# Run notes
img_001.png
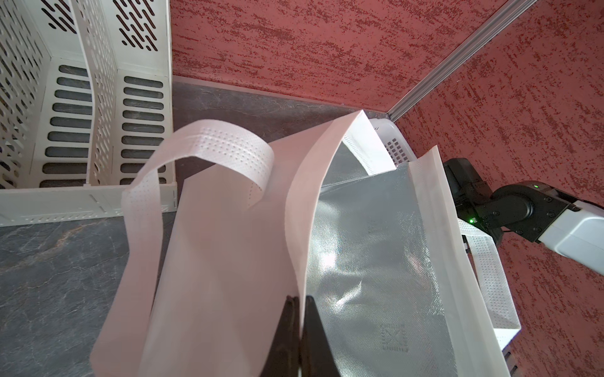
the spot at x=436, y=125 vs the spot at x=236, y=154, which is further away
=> the spot at x=436, y=125
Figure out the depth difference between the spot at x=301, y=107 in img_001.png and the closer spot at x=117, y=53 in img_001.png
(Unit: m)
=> about 0.213 m
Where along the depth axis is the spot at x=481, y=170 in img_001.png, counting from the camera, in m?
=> about 0.597 m
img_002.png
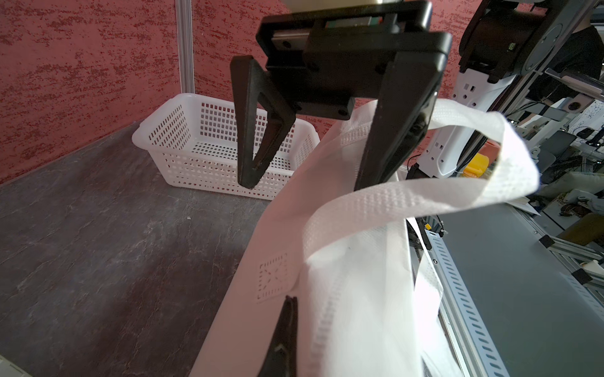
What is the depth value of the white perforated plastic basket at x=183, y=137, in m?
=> about 0.513 m
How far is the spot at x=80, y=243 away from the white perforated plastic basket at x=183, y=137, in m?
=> about 0.283 m
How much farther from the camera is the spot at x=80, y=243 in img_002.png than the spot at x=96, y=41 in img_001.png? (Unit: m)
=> 0.044 m
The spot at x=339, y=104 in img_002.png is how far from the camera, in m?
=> about 0.150 m
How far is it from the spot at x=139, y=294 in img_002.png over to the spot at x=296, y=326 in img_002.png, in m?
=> about 0.301 m
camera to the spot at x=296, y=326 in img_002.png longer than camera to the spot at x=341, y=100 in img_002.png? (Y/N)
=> N
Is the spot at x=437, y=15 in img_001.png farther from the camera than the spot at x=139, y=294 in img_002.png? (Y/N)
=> Y
